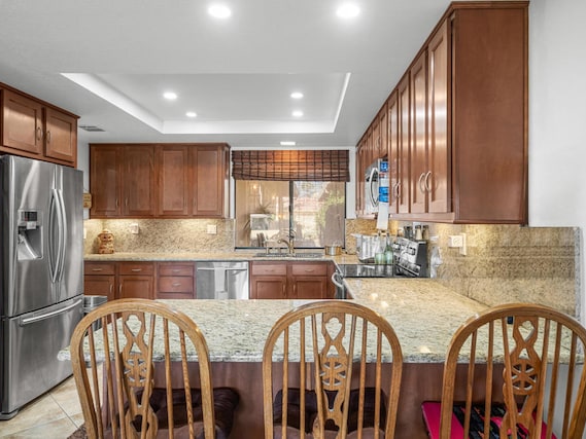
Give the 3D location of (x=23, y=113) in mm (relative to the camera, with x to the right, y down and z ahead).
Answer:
(-1933, -761, 2896)

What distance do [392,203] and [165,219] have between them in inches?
123

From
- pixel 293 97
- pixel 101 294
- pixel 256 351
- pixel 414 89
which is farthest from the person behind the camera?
pixel 101 294

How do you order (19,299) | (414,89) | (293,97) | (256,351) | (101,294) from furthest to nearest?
(101,294) > (293,97) > (19,299) > (414,89) > (256,351)

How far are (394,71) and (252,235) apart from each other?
3.29 metres

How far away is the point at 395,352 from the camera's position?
1.12 metres

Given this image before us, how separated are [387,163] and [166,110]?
7.26 ft

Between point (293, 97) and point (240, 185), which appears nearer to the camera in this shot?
point (293, 97)

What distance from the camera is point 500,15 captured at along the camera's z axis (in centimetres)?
166

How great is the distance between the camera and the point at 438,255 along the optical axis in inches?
115

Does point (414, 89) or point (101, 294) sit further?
point (101, 294)

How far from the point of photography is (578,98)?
1388 millimetres

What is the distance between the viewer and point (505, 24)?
5.46ft

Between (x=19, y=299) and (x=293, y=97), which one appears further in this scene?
(x=293, y=97)

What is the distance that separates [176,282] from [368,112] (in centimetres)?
284

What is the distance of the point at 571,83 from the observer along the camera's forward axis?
55.9 inches

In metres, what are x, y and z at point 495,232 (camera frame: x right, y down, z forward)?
(1.04, 0.07, 2.00)

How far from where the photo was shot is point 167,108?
379 centimetres

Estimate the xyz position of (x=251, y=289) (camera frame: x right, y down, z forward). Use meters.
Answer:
(-0.47, 0.81, 4.57)

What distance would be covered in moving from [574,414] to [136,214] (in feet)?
15.2

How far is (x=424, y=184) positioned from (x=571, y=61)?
800 mm

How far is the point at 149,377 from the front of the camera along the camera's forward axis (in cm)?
117

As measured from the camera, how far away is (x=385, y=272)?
3284 millimetres
